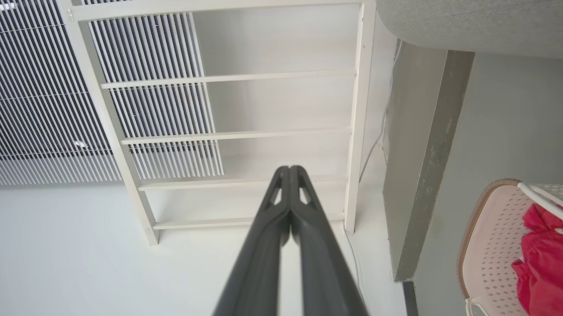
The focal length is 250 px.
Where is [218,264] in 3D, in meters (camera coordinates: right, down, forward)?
(-0.251, 0.424, 0.980)

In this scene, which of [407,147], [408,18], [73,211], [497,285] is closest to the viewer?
[408,18]

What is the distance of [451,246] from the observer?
681mm

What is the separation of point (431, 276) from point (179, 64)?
105.0cm

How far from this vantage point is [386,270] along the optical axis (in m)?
0.984

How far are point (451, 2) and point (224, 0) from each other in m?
0.589

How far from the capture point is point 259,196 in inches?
41.48

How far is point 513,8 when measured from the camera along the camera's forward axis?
14.9 cm

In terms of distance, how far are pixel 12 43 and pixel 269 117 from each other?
87.5cm

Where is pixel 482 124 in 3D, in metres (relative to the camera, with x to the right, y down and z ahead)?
(0.448, -0.074, 0.532)

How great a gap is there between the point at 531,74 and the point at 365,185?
0.721 metres

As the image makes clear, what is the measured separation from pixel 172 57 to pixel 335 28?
523 mm

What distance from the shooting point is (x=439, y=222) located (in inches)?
28.89

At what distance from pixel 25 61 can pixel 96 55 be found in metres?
0.316

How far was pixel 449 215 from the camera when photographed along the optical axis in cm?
68.0

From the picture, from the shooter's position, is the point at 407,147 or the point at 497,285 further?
the point at 407,147

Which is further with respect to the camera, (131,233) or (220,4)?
(131,233)

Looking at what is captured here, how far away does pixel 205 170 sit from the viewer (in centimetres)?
93.2

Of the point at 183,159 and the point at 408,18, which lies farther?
the point at 183,159

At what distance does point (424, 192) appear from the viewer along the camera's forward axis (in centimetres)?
78.2

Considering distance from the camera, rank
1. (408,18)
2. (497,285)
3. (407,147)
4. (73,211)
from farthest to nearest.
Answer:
(73,211) → (407,147) → (497,285) → (408,18)

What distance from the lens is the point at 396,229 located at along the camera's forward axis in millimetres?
881

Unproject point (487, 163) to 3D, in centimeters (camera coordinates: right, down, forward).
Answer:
(45.4, 1.3, 52.9)
